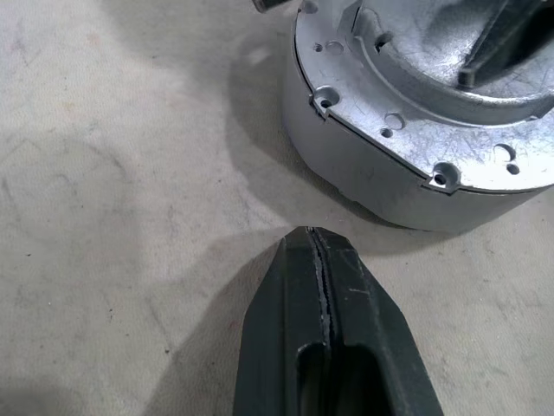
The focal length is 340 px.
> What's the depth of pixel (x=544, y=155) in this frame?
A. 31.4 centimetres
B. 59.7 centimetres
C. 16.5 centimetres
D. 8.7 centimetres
D
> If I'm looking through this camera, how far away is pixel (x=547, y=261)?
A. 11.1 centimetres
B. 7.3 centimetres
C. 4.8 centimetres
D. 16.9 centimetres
A
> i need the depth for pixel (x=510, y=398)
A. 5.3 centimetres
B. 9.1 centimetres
B
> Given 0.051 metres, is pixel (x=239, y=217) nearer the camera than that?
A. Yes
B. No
B
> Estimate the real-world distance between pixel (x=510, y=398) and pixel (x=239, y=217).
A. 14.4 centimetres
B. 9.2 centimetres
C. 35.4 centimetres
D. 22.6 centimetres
B
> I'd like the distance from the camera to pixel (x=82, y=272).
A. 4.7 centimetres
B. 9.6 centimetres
B
